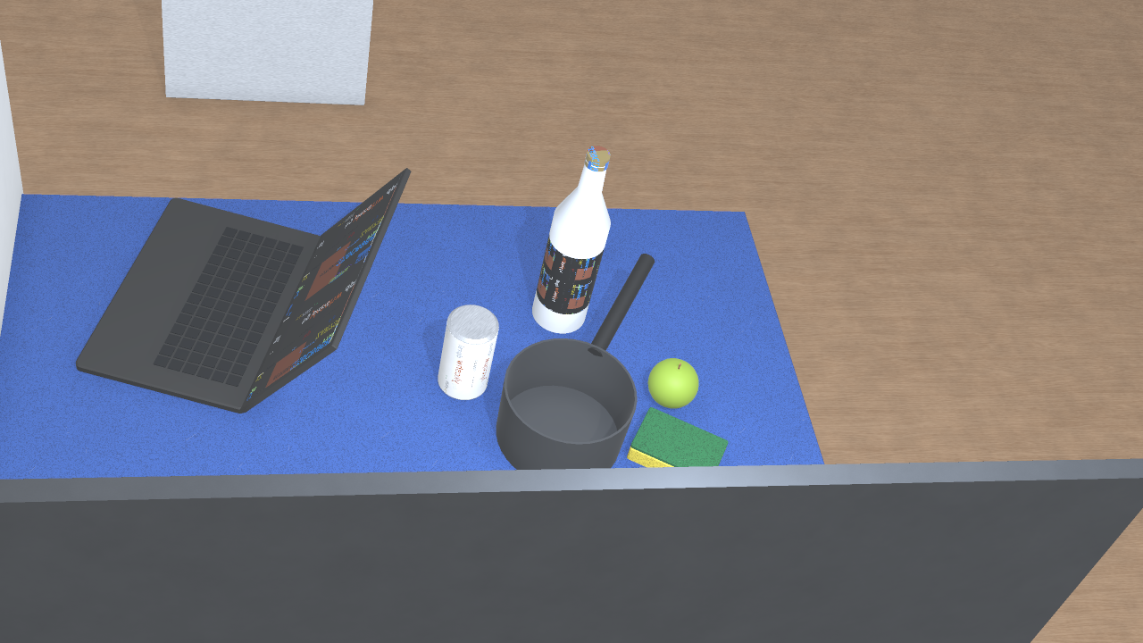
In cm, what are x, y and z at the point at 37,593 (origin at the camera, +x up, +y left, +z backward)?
(-21.0, 41.2, -109.2)

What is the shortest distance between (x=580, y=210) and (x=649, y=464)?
1.117ft

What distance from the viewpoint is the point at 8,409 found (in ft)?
5.67

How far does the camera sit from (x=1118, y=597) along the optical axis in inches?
108.50

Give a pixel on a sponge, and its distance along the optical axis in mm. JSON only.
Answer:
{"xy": [674, 443], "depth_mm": 1834}

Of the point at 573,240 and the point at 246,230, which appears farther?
the point at 246,230

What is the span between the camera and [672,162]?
3.38 metres

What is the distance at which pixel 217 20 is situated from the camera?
3.09 m

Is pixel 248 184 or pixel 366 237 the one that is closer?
pixel 366 237

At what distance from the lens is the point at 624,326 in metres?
2.00

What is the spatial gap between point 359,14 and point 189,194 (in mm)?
543

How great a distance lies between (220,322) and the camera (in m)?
1.86

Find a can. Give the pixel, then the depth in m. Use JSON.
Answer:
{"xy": [467, 352], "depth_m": 1.784}

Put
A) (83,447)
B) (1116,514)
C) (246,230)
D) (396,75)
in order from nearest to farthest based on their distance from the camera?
(1116,514), (83,447), (246,230), (396,75)

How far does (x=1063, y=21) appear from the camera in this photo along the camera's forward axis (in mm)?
4105

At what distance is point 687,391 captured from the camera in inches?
73.78

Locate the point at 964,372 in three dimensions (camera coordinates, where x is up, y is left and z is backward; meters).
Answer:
(-0.112, -0.859, -3.090)

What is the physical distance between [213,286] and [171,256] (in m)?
0.08

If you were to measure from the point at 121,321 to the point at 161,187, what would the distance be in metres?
1.27
